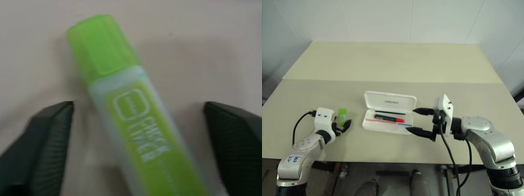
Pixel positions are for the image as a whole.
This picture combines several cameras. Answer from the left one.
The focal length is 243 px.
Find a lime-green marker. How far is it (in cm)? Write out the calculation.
Position in the image: (139, 141)
Endpoints: (117, 149), (172, 120)
Size in pixels = √((172 − 117)² + (149 − 120)²) = 62 px
Actual size ≈ 2.1 cm
Depth = focal length × actual size / size in pixels = 243 × 2.1 / 62 = 8.2 cm
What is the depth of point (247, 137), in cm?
7.0
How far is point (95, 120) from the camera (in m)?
0.102
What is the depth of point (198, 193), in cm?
7.3
